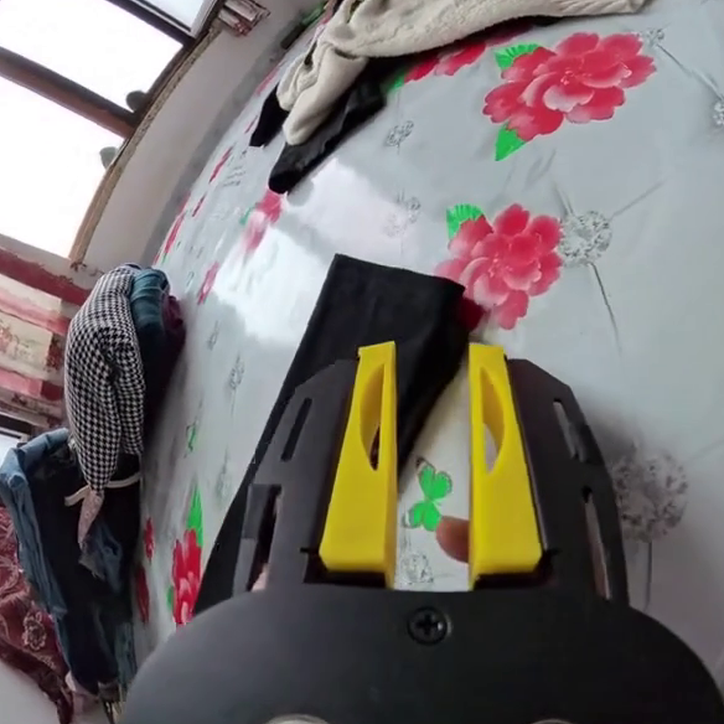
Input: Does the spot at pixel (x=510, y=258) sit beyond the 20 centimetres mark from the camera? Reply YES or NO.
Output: NO
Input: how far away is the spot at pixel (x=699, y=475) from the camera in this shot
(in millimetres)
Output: About 79 millimetres from the camera.
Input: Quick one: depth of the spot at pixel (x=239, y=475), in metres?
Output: 0.306 metres.
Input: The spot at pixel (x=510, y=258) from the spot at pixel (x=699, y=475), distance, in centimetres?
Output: 13.4 centimetres or so.
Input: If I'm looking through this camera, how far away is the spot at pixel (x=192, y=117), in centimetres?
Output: That's 130.2 centimetres.
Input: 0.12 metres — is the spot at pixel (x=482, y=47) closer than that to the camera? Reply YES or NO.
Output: NO
